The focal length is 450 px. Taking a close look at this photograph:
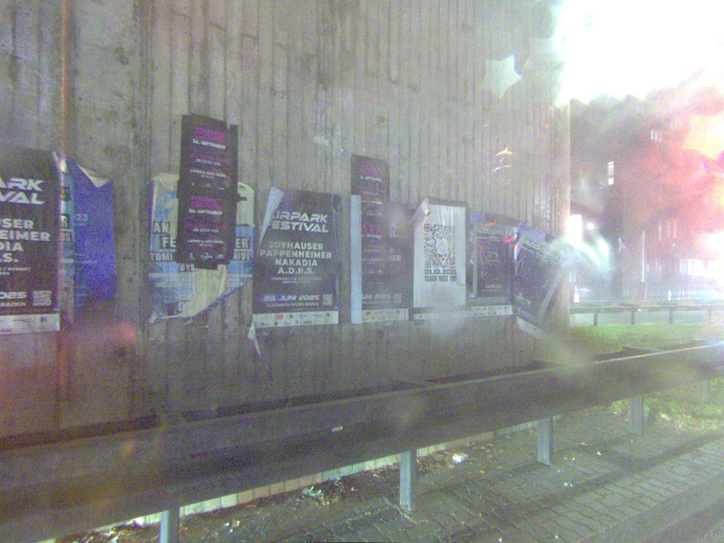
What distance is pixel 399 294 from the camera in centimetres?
331

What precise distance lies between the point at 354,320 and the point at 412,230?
2.78 ft

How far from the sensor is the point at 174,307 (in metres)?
2.43

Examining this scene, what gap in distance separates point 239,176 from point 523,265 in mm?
2563

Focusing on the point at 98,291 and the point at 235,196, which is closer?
the point at 98,291

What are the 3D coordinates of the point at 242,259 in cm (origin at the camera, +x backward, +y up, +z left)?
(-265, 7, 71)

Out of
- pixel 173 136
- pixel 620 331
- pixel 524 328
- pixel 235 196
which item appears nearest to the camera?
pixel 173 136

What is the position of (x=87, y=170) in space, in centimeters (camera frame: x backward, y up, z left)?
(-224, 49, 140)

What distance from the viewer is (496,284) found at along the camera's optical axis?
3.93 m

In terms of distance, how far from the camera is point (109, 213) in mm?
2296

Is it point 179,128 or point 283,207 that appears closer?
point 179,128

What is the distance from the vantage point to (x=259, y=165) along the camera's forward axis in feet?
8.89

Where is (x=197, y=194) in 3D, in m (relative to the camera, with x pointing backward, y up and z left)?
(-2.47, 0.41, 0.92)

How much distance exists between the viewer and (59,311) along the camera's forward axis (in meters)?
2.13

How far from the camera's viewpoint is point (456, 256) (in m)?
3.65

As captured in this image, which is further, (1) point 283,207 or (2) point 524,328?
(2) point 524,328

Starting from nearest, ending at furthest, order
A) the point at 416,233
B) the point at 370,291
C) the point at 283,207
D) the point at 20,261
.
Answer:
1. the point at 20,261
2. the point at 283,207
3. the point at 370,291
4. the point at 416,233

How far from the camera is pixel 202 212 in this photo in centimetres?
251

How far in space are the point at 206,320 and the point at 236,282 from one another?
0.28 metres

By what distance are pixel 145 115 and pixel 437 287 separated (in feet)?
7.57

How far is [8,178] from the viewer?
2.03 metres

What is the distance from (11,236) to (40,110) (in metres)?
0.59

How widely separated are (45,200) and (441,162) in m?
2.63
